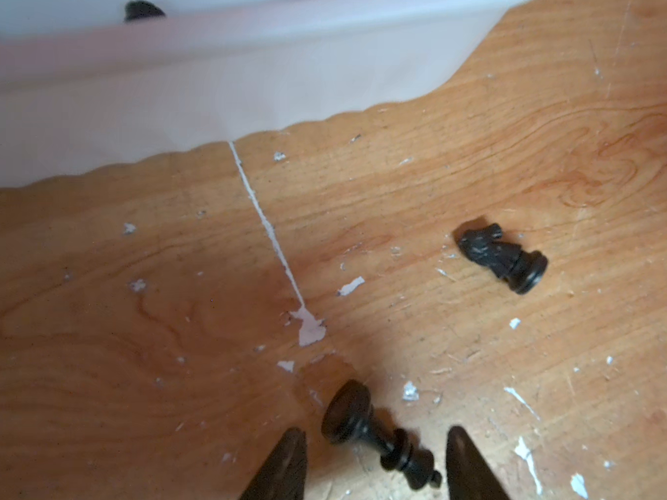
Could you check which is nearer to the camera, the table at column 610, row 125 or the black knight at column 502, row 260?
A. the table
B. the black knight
B. the black knight
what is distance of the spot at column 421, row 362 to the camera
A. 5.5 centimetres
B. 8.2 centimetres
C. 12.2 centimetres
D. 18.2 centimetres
C. 12.2 centimetres
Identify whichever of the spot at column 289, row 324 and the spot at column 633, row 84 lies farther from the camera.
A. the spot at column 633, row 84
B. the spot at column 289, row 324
A. the spot at column 633, row 84
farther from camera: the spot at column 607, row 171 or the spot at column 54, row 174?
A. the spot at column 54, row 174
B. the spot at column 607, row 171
B. the spot at column 607, row 171
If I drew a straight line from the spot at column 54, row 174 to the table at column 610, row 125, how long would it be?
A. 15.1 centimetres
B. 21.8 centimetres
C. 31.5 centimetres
B. 21.8 centimetres
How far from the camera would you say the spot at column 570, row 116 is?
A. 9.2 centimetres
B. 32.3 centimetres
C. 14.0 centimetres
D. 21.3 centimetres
C. 14.0 centimetres
